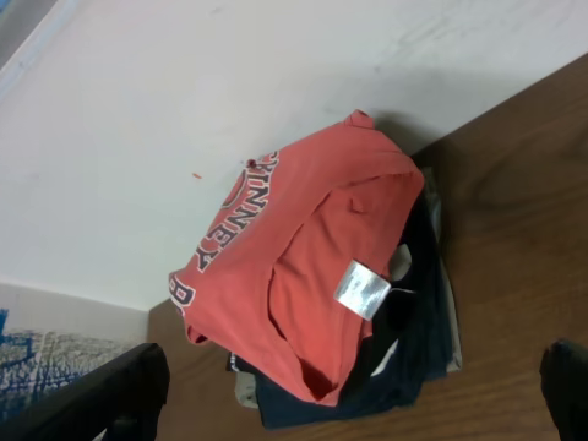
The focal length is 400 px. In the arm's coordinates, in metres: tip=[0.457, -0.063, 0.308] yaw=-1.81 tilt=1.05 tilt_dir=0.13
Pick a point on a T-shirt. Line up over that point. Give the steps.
T-shirt: at (312, 213)
Where the gripper would land: (554, 411)
Gap right in the image: about -0.128 m
Gap up in the image: about 0.143 m
Image right, in the arm's axes = (cos(yaw), sin(yaw)) = (cos(-1.81), sin(-1.81)) = (-0.237, -0.972)
Image up, in the arm's axes = (-sin(yaw), cos(yaw)) = (0.972, -0.237)
Move = gap right * image right + gap up * image up = -0.128 * (-0.237, -0.972) + 0.143 * (0.972, -0.237) = (0.169, 0.091) m
Goal = tip + move = (0.457, -0.063) + (0.169, 0.091) = (0.626, 0.028) m
Length of the move = sqrt(0.169^2 + 0.091^2) = 0.192 m
Lined up before the move (within 0.02 m)? 0.192 >= 0.02, so no
